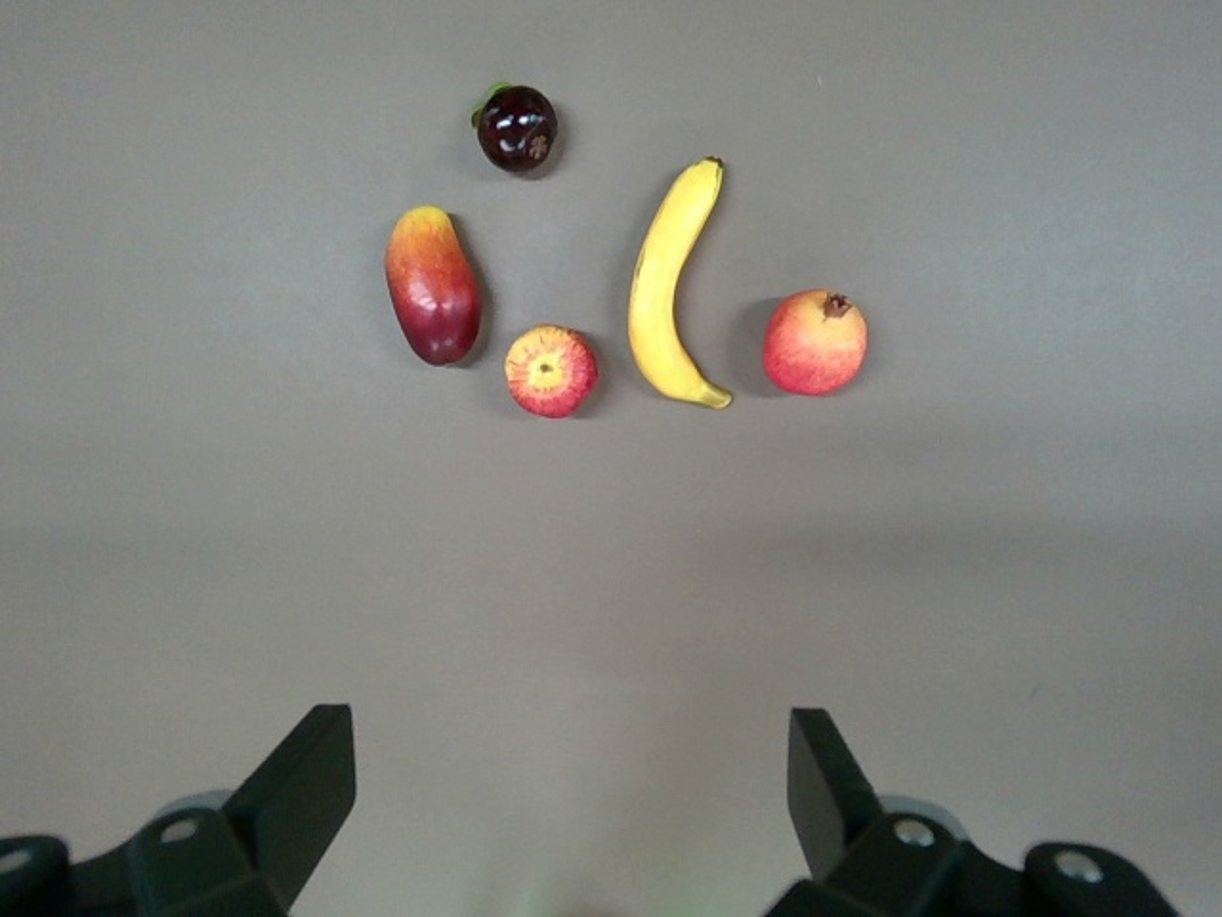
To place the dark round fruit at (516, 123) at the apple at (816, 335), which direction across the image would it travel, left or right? right
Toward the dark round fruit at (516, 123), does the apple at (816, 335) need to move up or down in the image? up
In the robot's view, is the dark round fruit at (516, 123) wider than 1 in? yep
